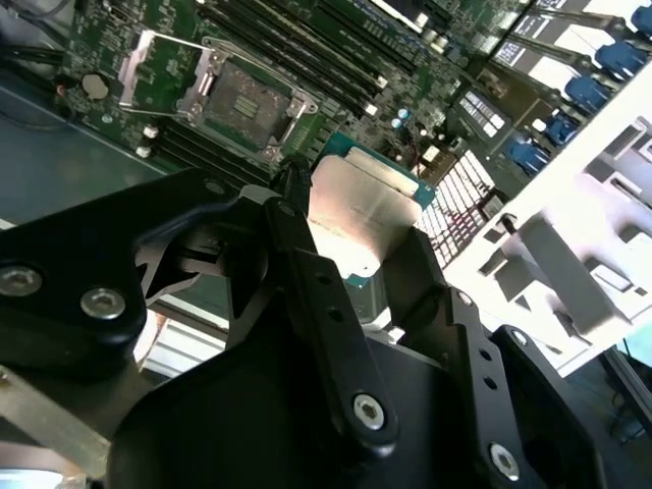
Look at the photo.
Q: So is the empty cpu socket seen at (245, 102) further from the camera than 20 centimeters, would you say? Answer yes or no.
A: yes
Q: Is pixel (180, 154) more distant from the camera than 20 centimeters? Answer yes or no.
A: yes
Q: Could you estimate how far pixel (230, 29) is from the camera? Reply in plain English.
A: I'd say 30.4 centimeters.
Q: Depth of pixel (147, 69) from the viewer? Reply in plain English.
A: I'd say 32.5 centimeters.
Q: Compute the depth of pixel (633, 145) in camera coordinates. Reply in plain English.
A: Roughly 33.8 centimeters.
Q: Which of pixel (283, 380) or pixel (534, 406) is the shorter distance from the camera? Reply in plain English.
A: Pixel (283, 380), it seems.
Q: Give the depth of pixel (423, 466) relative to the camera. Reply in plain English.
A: That's 6.8 centimeters.
